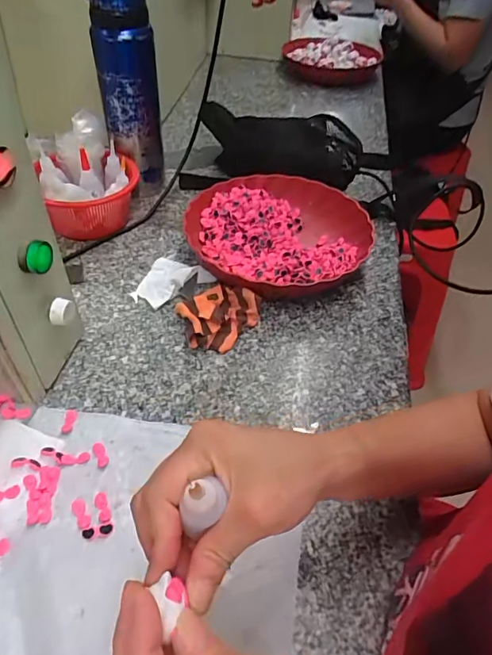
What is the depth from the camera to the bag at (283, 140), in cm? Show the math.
Opposite edges: (179, 185), (388, 157)
True size across the view ≈ 34.0 cm
Size in pixels = √((388 - 179)² + (185 - 157)²) = 211 px
Focal length ≈ 460 px
Distance = focal length × true size / size in pixels = 460 × 34.0 / 211 = 74.1 cm
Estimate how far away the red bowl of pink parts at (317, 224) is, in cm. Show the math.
Opposite edges: (183, 231), (373, 231)
True size across the view ≈ 25.8 cm
Size in pixels = 373 - 183 = 190 px
Distance = focal length × true size / size in pixels = 460 × 25.8 / 190 = 62.5 cm
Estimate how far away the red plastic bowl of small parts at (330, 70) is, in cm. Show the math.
Opposite edges: (281, 54), (380, 63)
True size across the view ≈ 24.7 cm
Size in pixels = √((380 - 281)² + (63 - 54)²) = 99 px
Distance = focal length × true size / size in pixels = 460 × 24.7 / 99 = 114.8 cm
